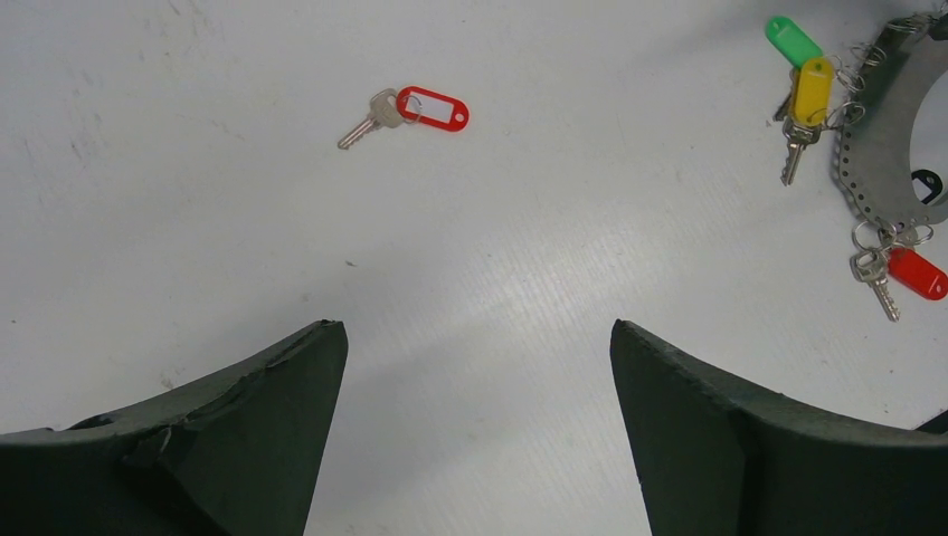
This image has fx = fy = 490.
Is the loose red-tagged key at <405, 113> within 40 millimeters of the gripper's line of approach? Write 1 for yes and 0 for no.
0
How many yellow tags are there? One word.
One
How far does the arm still need to advance before the fingertips are even with the loose red-tagged key at <405, 113> (mm)?
201 millimeters more.
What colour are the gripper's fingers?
Black or dark grey
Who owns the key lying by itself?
The photo can't show who owns it.
